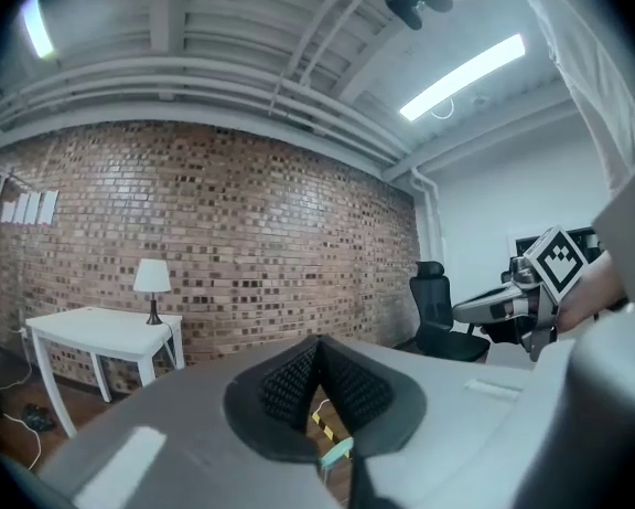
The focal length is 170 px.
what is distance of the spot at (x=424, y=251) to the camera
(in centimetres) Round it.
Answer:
237 centimetres
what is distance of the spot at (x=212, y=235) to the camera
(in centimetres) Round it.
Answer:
111 centimetres
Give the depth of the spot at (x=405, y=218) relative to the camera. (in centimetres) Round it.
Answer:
235 centimetres
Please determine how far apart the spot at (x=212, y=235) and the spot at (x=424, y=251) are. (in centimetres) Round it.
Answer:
279 centimetres
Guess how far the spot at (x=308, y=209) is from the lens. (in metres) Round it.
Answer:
1.53 metres
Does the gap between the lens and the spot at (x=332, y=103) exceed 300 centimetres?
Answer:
no
